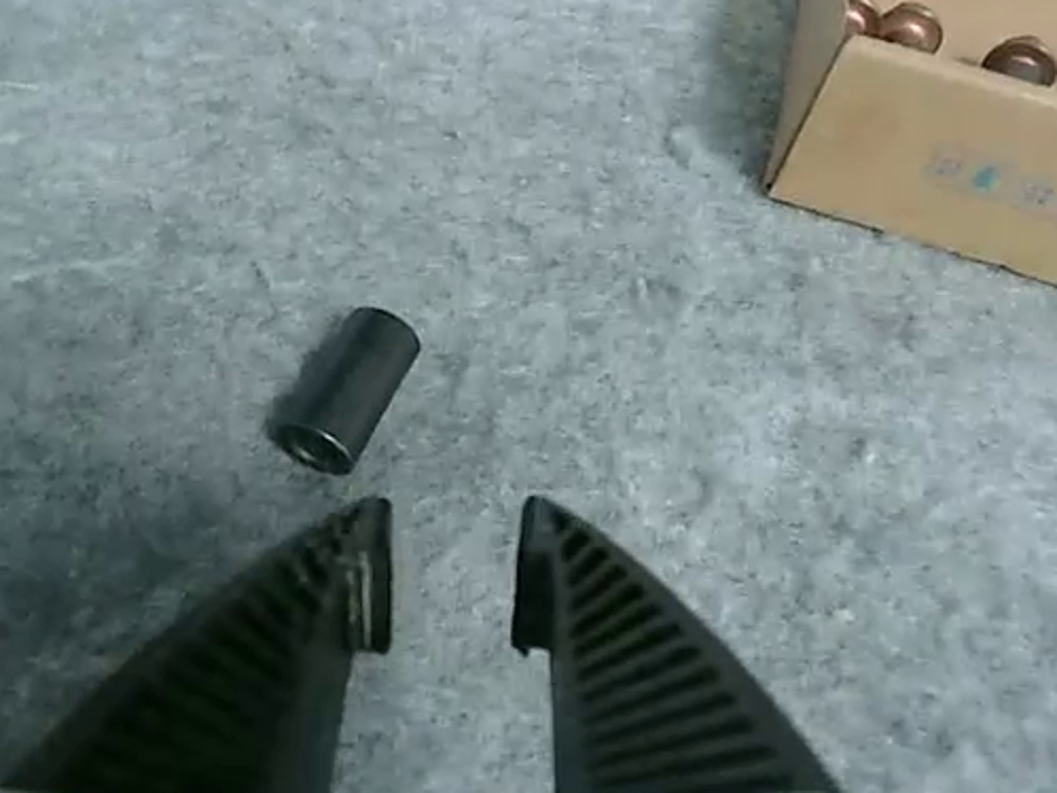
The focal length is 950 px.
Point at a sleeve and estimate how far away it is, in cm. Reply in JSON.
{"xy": [348, 386], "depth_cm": 19.7}
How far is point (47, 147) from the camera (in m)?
0.246
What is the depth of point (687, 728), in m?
0.087
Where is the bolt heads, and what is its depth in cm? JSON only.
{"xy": [909, 26], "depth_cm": 28.9}
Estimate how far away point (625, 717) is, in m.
0.089
